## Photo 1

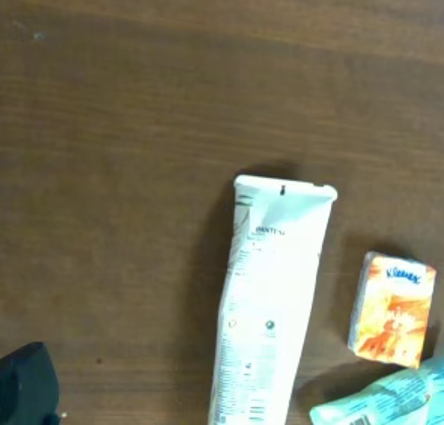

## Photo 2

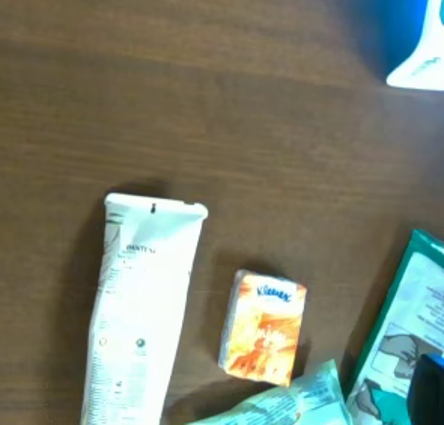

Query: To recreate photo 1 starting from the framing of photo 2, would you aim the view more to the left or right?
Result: left
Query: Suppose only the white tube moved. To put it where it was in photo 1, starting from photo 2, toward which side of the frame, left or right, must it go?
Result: right
